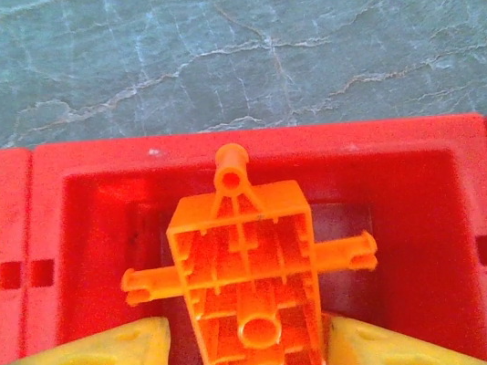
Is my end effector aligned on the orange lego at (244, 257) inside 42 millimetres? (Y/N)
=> Y
